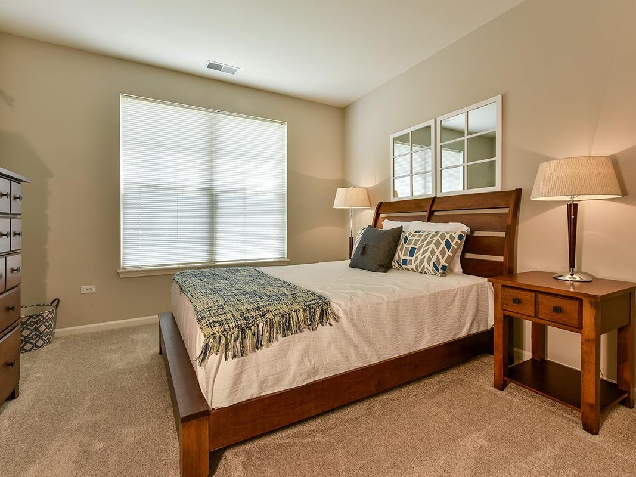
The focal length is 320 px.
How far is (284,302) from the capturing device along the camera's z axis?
5.29 feet

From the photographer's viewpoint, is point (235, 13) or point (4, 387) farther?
point (235, 13)

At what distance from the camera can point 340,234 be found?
4.70 m

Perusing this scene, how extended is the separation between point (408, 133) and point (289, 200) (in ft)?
5.49

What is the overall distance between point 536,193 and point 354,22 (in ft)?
6.52

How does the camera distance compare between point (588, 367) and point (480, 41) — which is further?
point (480, 41)

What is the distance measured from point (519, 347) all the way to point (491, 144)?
170cm

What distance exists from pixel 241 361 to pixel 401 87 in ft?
11.2

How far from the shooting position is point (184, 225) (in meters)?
3.55

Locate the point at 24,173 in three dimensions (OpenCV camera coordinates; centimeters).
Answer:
(-271, -60, 280)

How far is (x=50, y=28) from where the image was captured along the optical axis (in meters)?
2.67

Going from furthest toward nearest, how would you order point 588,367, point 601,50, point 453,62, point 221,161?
point 221,161, point 453,62, point 601,50, point 588,367

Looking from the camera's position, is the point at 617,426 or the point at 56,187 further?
the point at 56,187

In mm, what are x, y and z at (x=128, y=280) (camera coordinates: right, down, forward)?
(-2012, 446, 3270)

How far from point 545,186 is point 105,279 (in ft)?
12.6

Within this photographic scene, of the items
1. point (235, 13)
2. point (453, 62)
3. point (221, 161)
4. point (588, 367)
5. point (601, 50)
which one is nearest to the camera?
point (588, 367)

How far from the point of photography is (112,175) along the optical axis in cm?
318

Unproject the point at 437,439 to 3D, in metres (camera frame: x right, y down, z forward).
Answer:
(0.59, 1.00, 1.60)

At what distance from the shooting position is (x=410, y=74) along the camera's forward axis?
11.5 feet

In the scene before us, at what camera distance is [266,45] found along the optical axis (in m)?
3.00

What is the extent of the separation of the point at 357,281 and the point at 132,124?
9.43 ft

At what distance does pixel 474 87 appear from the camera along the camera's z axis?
9.43 feet

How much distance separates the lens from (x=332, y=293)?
1.90 m
